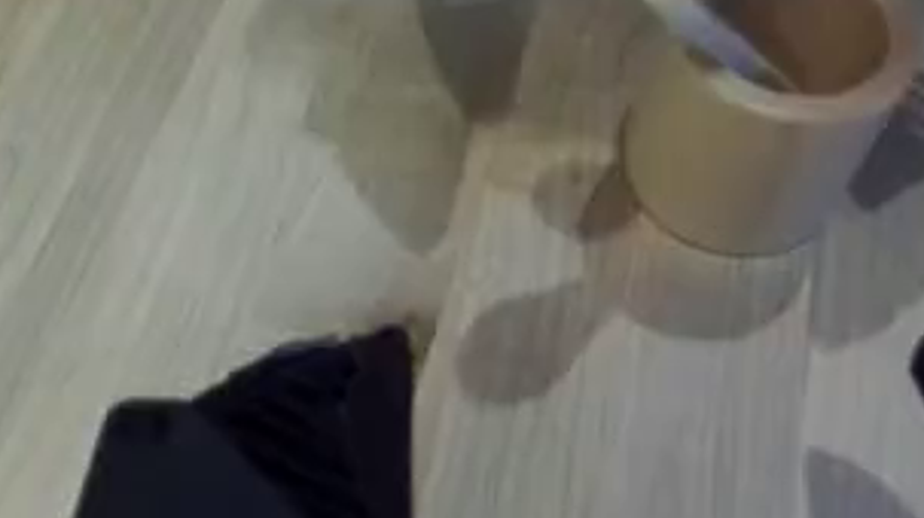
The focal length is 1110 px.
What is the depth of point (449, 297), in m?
0.28
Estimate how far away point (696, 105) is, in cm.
25.7
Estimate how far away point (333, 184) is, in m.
0.30
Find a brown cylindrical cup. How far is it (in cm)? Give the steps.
Pixel: (745, 150)
Edges: (676, 54), (873, 138)
Size in the image = sqrt((873 - 676)**2 + (138 - 54)**2) = 214 px
Actual size ~ 4.8 cm
Distance = focal length * actual size / size in the image = 1110 * 4.8 / 214 = 24.9 cm
